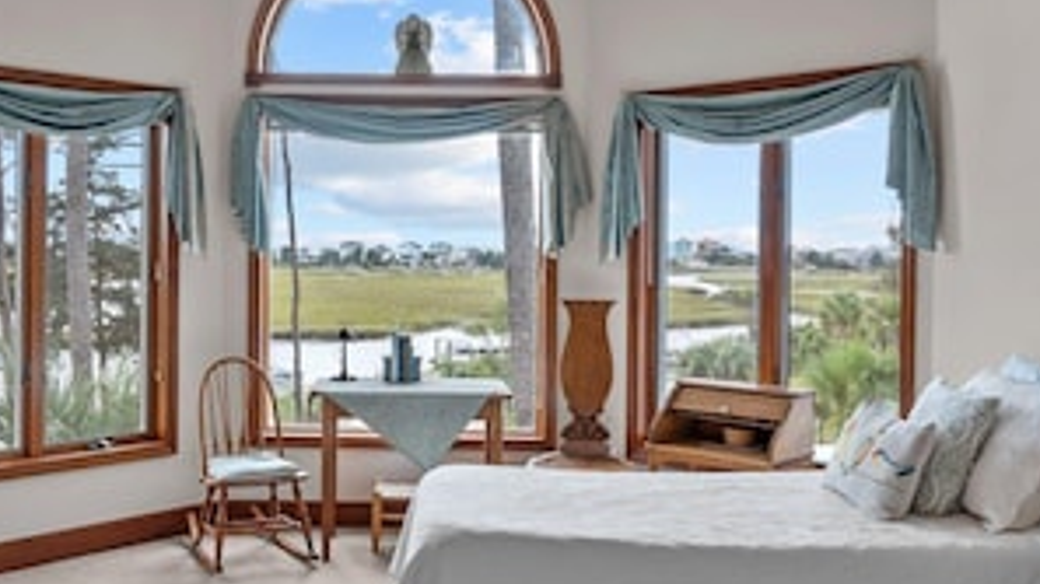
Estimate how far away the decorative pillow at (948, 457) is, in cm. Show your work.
Edge pixels: (966, 385), (912, 514)
Actual span ≈ 38.8 cm
Apparent span = √((966 − 912)² + (514 − 385)²) = 140 px
Focal length ≈ 1160 px
Depth = focal length × actual span ÷ apparent span = 1160 × 38.8 ÷ 140 = 321.5 cm
